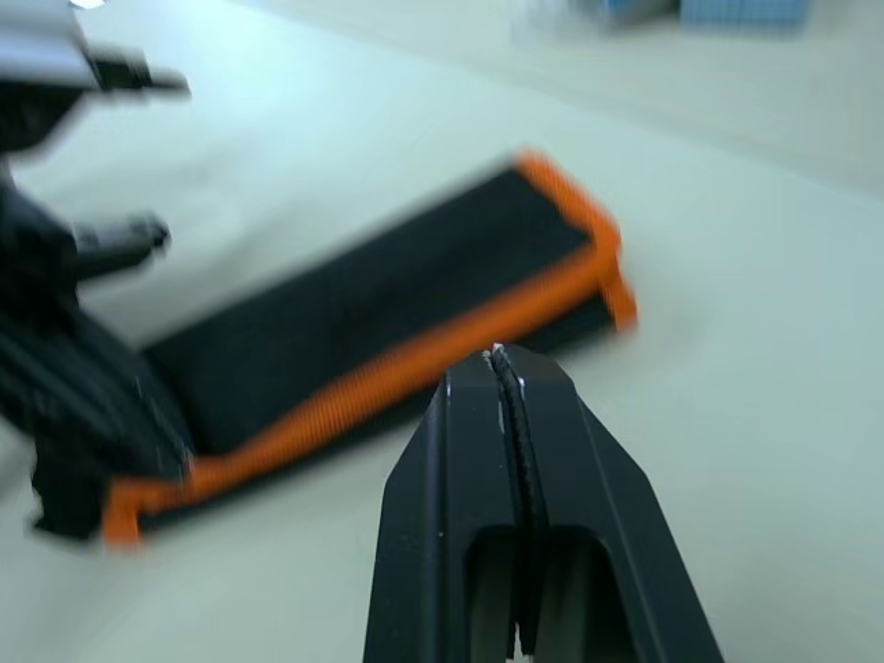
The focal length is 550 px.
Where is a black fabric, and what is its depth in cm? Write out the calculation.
Location: (250, 362)
Opposite edges: (182, 403), (550, 203)
Span in the image = sqrt((550 - 182)^2 + (403 - 203)^2) = 419 px
Physical span ≈ 14.3 cm
Distance from the camera = focal length * physical span / span in the image = 550 * 14.3 / 419 = 18.8 cm
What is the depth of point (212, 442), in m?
0.161
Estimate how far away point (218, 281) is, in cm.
22.2
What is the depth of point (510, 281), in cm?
17.8
